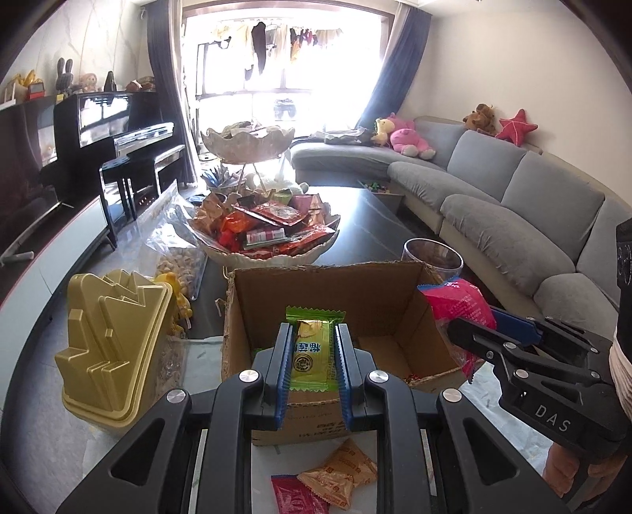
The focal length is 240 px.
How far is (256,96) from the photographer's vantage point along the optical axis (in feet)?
10.68

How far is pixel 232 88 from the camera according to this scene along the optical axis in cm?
303.3

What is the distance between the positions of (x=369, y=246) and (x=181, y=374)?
0.50 m

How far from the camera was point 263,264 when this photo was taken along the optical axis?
34.4 centimetres

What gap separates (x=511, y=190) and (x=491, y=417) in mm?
1543

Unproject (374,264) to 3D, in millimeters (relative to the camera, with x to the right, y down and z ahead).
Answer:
(66, 8, 266)

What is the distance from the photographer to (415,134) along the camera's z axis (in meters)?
1.98

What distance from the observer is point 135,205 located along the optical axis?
61.93 inches

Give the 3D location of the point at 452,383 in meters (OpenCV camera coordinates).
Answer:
(0.124, 0.112, 0.172)

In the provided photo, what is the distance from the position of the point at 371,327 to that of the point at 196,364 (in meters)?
0.26

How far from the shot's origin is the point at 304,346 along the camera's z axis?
0.368 feet

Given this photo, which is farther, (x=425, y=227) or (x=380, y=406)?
(x=425, y=227)

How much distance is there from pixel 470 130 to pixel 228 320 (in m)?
2.24

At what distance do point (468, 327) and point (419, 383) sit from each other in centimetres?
6.1

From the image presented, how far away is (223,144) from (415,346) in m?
0.45

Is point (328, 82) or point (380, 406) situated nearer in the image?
point (380, 406)

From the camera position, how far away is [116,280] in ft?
0.69

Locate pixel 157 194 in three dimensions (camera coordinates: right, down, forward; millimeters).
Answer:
(-1192, -490, 1511)

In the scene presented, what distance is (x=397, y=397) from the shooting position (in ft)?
0.21

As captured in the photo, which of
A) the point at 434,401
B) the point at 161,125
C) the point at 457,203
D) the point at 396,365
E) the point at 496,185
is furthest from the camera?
the point at 161,125

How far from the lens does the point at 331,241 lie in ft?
1.33

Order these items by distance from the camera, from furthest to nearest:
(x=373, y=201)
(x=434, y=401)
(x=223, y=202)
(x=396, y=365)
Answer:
1. (x=373, y=201)
2. (x=223, y=202)
3. (x=396, y=365)
4. (x=434, y=401)

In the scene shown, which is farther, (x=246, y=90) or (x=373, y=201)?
(x=246, y=90)
